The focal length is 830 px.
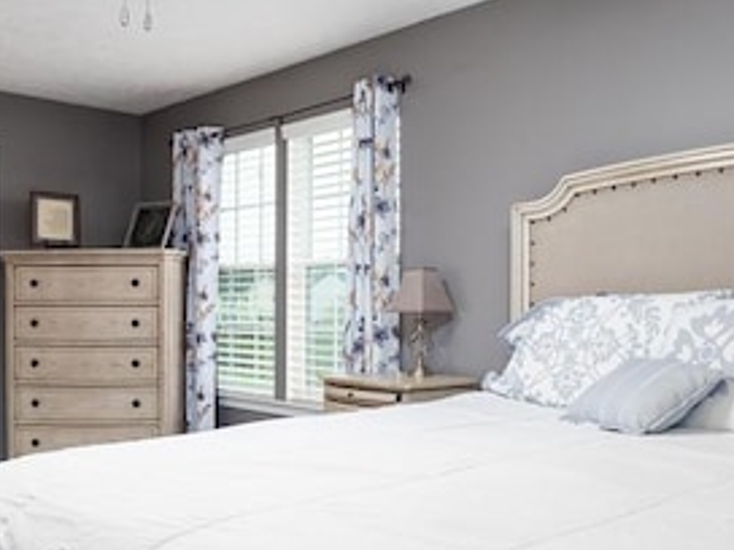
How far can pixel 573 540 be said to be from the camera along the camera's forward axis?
3.88 ft

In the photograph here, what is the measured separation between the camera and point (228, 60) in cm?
471

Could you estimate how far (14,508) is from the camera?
157 centimetres

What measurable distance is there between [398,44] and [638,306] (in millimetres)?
2110

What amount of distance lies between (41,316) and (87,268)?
0.39m

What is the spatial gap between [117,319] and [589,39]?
123 inches

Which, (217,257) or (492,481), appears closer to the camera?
(492,481)

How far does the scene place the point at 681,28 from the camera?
311 cm

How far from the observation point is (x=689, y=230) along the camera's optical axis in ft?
9.70

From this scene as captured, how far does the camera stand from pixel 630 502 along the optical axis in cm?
142

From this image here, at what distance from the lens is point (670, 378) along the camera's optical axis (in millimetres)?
2175

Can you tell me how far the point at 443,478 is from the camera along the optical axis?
5.29 ft

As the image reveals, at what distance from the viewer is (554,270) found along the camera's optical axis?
11.2 feet

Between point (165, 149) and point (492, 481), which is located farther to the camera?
point (165, 149)

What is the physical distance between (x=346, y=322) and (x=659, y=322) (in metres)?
2.03

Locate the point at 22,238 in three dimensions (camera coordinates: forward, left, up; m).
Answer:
(5.57, 2.24, 0.23)

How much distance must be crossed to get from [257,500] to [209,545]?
9.4 inches

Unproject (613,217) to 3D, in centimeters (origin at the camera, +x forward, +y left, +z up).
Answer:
(319, -95, 22)

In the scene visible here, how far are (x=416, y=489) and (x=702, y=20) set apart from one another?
2326mm

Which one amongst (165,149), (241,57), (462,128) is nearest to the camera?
(462,128)

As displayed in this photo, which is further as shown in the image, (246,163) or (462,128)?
(246,163)

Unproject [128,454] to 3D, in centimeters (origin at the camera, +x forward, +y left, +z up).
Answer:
(188, 53, -41)

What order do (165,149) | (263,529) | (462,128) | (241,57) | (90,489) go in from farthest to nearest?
(165,149) > (241,57) > (462,128) > (90,489) > (263,529)
